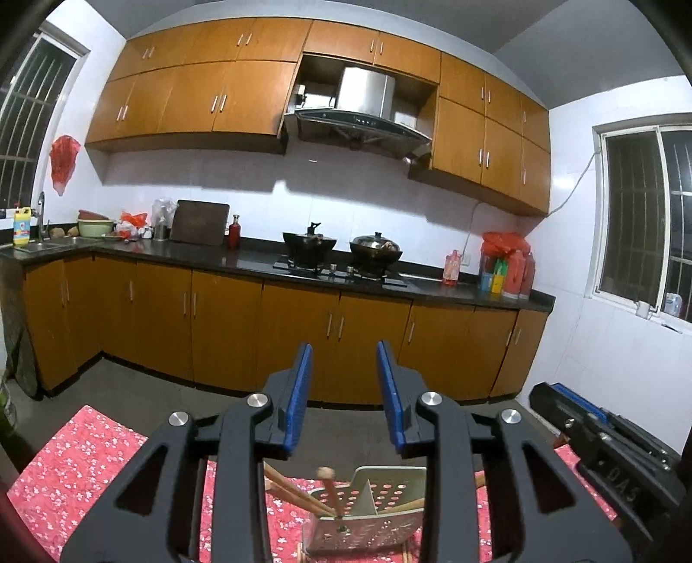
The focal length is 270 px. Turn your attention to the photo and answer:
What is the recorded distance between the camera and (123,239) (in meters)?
1.36

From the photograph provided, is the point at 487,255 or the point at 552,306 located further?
the point at 487,255

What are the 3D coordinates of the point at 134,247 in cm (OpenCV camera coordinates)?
(-124.8, -19.7, 121.2)

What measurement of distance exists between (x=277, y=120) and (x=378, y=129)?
1.870 ft

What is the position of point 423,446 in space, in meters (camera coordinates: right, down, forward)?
(0.023, 0.048, 0.064)

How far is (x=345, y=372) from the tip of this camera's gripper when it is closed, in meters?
1.35

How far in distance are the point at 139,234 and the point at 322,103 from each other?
5.333ft

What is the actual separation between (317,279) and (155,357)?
42.93 inches

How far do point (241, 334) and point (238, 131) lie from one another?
112.7cm

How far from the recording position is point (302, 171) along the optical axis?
1.71 m

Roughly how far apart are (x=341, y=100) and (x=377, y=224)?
890 millimetres

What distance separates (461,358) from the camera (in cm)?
148.9

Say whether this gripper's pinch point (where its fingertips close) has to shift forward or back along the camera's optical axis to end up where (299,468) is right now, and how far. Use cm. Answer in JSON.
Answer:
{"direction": "forward", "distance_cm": 81.7}

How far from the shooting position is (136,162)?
1490mm

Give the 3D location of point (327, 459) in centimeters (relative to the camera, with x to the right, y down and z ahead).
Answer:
(-8.1, 82.5, 103.6)

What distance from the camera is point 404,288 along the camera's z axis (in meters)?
1.41

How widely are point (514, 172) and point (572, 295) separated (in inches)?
38.08

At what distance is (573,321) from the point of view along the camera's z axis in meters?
1.31

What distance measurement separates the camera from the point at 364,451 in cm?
112.8

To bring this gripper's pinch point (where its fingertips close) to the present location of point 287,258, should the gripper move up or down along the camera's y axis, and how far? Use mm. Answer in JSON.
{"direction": "up", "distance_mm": 177}

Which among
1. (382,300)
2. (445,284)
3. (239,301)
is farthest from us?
(445,284)

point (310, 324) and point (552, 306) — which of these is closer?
point (310, 324)

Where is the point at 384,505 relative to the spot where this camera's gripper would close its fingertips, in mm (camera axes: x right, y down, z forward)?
(47, 235, 104)

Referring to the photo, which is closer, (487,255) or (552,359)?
(552,359)

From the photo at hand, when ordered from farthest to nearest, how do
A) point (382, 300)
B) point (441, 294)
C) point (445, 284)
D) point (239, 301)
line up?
1. point (445, 284)
2. point (441, 294)
3. point (382, 300)
4. point (239, 301)

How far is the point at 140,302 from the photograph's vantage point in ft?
3.81

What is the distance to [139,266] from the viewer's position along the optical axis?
112.6cm
